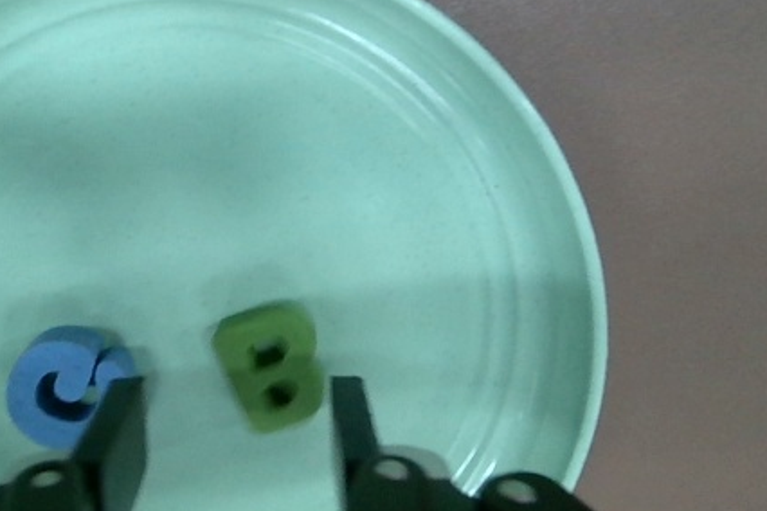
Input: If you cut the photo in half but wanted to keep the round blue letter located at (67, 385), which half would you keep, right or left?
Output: left
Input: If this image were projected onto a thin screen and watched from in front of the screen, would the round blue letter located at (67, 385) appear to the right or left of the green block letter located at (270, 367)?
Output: left
